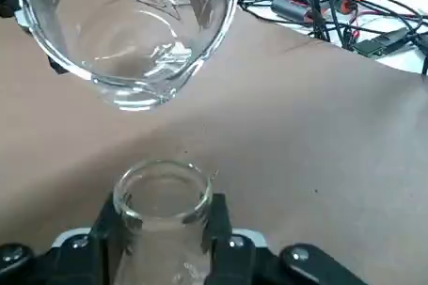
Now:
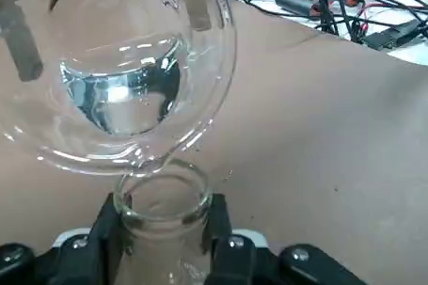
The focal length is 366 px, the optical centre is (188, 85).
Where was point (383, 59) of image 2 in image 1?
[372, 66]
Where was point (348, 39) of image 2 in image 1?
[339, 46]
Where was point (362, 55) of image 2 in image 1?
[352, 61]
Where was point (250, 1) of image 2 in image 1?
[247, 7]
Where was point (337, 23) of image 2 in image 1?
[329, 31]
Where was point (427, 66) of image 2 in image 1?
[413, 73]
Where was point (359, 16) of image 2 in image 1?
[351, 23]
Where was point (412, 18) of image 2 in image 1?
[402, 26]
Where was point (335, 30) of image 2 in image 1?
[327, 37]
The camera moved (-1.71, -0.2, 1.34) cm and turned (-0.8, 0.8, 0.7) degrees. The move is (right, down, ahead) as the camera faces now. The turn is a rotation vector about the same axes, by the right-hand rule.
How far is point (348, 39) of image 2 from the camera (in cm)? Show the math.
Same point in image 1: (339, 46)
Lens distortion: small
Without the rotation = (339, 46) rotated by (0.8, -0.8, -0.7) degrees = (333, 39)
Shift in x = 333 − 348 = -15 px
Pixels from centre = 333 − 188 = 145 px
Depth = (focal length × move right − pixels from centre × move ahead) / shift = (366 × (-1.71) − 145 × 1.34) / (-15) = (-625.86 − 194.3) / (-15) = -820.16 / (-15) = 54.7 cm
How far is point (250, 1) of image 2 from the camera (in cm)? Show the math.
Same point in image 1: (247, 7)
Lens distortion: small
Without the rotation = (247, 7) rotated by (0.8, -0.8, -0.7) degrees = (241, 1)
Shift in x = 241 − 250 = -9 px, too small to triangulate
Depth by eye ≈ 75.6 cm
